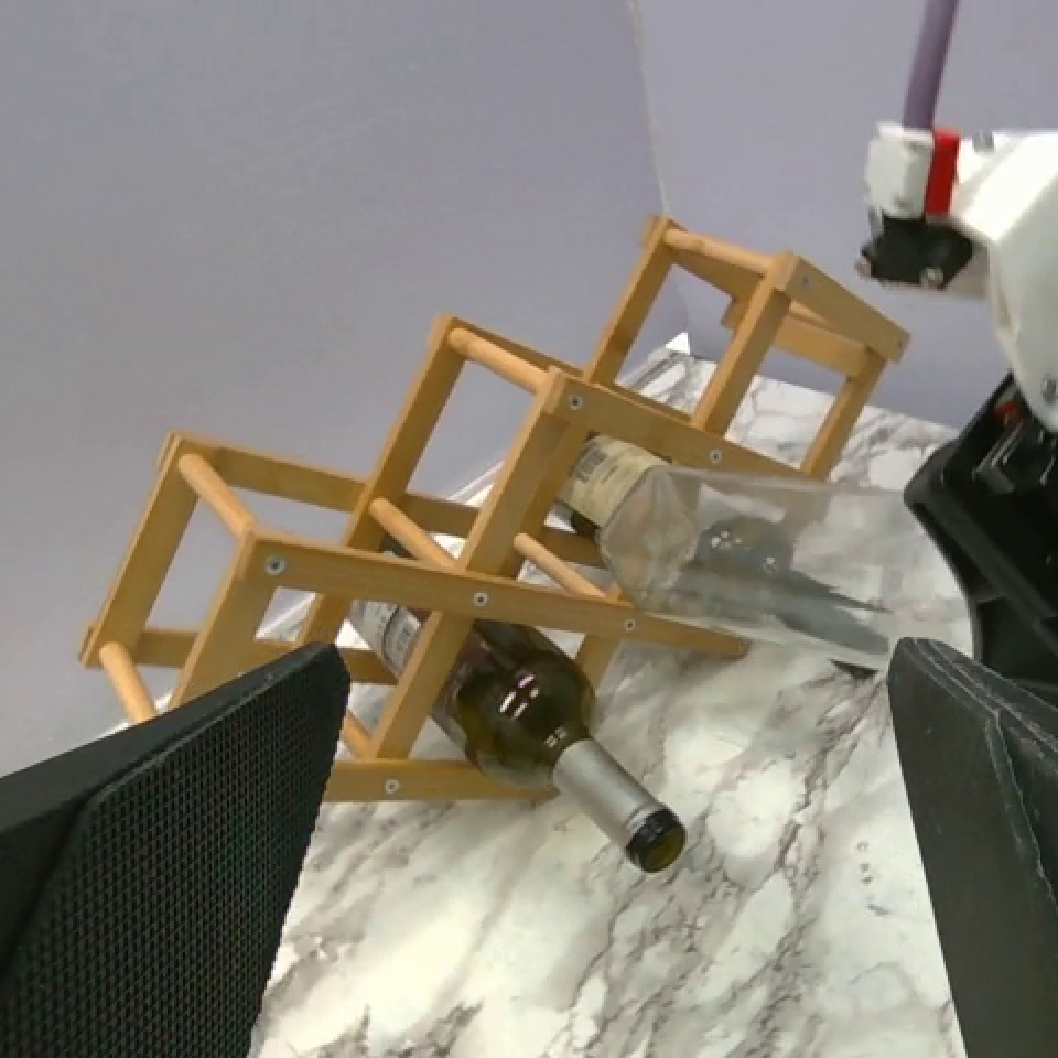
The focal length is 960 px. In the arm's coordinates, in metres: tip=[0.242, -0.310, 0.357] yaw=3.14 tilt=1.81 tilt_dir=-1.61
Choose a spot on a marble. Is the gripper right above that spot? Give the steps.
Marble: pixel (479, 935)
Going straight down, the gripper lands: below the image
Gap right in the image ~ -0.135 m
Gap up in the image ~ 0.169 m
Image right, in the arm's axes = (cos(yaw), sin(yaw)) = (cos(3.14), sin(3.14)) = (-1.000, 0.002)
Image up, in the arm's axes = (-sin(yaw), cos(yaw)) = (-0.002, -1.000)
Move = gap right * image right + gap up * image up = -0.135 * (-1.000, 0.002) + 0.169 * (-0.002, -1.000) = (0.135, -0.169) m
Goal = tip + move = (0.242, -0.310) + (0.135, -0.169) = (0.377, -0.479) m
Distance to move = sqrt(0.135**2 + (-0.169)**2) = 0.216 m
Lined up (within 0.02 m)? 0.216 >= 0.02, so no
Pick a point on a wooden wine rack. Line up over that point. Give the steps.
Wooden wine rack: pixel (325, 571)
Going straight down, the gripper lands: below the image
Gap right in the image ~ -0.149 m
Gap up in the image ~ 0.204 m
Image right, in the arm's axes = (cos(yaw), sin(yaw)) = (cos(3.14), sin(3.14)) = (-1.000, 0.002)
Image up, in the arm's axes = (-sin(yaw), cos(yaw)) = (-0.002, -1.000)
Move = gap right * image right + gap up * image up = -0.149 * (-1.000, 0.002) + 0.204 * (-0.002, -1.000) = (0.149, -0.204) m
Goal = tip + move = (0.242, -0.310) + (0.149, -0.204) = (0.391, -0.514) m
Distance to move = sqrt(0.149**2 + (-0.204)**2) = 0.253 m
Lined up already (within 0.02 m)? 0.253 >= 0.02, so no
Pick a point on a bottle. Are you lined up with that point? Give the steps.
Bottle: pixel (512, 710)
Going straight down, the gripper lands: below the image
Gap right in the image ~ -0.100 m
Gap up in the image ~ 0.227 m
Image right, in the arm's axes = (cos(yaw), sin(yaw)) = (cos(3.14), sin(3.14)) = (-1.000, 0.002)
Image up, in the arm's axes = (-sin(yaw), cos(yaw)) = (-0.002, -1.000)
Move = gap right * image right + gap up * image up = -0.100 * (-1.000, 0.002) + 0.227 * (-0.002, -1.000) = (0.100, -0.227) m
Goal = tip + move = (0.242, -0.310) + (0.100, -0.227) = (0.342, -0.537) m
Distance to move = sqrt(0.100**2 + (-0.227)**2) = 0.248 m
Lined up (within 0.02 m)? 0.248 >= 0.02, so no
